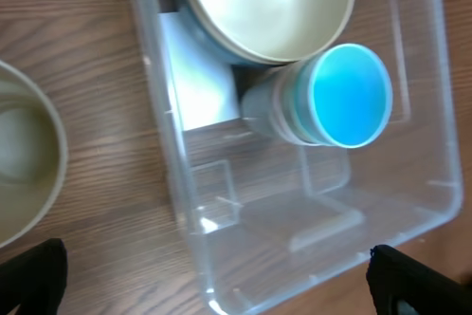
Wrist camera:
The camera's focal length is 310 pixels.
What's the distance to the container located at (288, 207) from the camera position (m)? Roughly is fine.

about 0.39 metres

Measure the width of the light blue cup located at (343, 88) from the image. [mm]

about 81 millimetres

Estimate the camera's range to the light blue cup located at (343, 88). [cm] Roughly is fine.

about 24 centimetres

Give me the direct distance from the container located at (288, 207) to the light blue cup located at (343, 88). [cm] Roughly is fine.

about 19 centimetres

